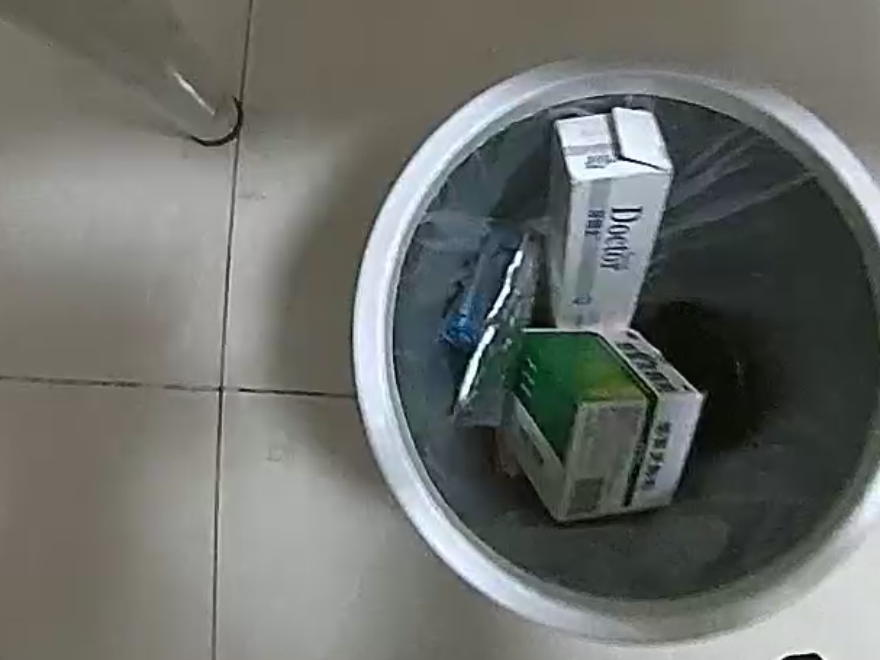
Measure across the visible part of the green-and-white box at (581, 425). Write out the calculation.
Physical span ≈ 11.0 cm
Opposite edges: (506, 425), (696, 425)
Apparent span = 696 - 506 = 190 px
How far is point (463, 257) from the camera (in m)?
0.474
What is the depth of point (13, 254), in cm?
62.8
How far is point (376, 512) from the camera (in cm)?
63.0
